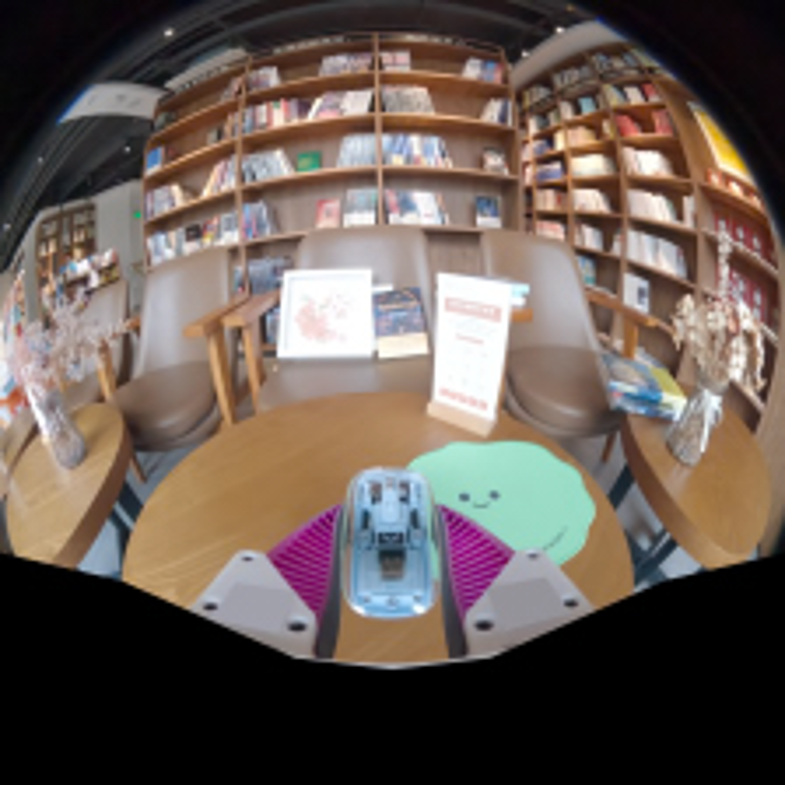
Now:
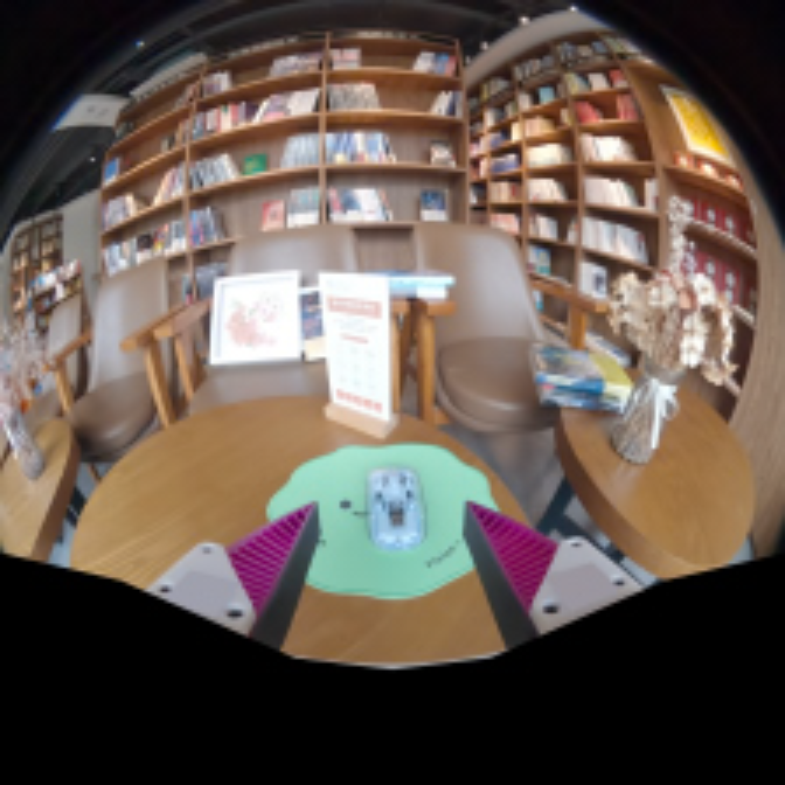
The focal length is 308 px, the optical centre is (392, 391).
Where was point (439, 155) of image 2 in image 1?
[493, 162]
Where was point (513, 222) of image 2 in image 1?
[559, 231]
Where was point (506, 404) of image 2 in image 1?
[572, 409]
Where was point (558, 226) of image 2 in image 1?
[604, 236]
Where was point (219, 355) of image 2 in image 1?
[287, 349]
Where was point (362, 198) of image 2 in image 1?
[419, 201]
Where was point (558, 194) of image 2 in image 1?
[603, 205]
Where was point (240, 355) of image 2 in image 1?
[309, 350]
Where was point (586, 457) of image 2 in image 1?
[652, 458]
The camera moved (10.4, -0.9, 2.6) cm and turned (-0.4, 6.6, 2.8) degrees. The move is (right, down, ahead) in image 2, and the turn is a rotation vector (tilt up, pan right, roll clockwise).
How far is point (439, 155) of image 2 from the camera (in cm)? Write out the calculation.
In image 1: (493, 162)
Lens distortion: too large to triangulate
Depth ~ 148.7 cm
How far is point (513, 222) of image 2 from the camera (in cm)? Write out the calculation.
In image 1: (559, 231)
Lens distortion: too large to triangulate
Depth ~ 273.8 cm
